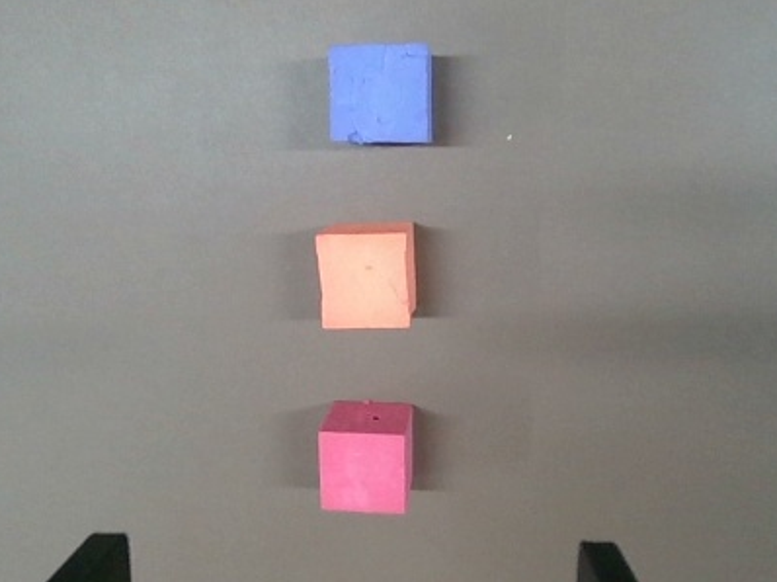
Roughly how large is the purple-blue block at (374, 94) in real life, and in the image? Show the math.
Actual span ≈ 6.2 cm
Edges: (331, 95), (431, 93)
Span in pixels = sqrt((431 - 331)^2 + (95 - 93)^2) = 100 px
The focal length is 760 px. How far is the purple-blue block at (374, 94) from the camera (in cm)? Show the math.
Depth = focal length * actual span / span in pixels = 760 * 6.2 / 100 = 47.1 cm
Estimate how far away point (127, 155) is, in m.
0.550
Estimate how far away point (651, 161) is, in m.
0.518
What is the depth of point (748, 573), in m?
0.574
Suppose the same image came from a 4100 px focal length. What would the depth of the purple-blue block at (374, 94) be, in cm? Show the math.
Depth = focal length * actual span / span in pixels = 4100 * 6.2 / 100 = 254.2 cm
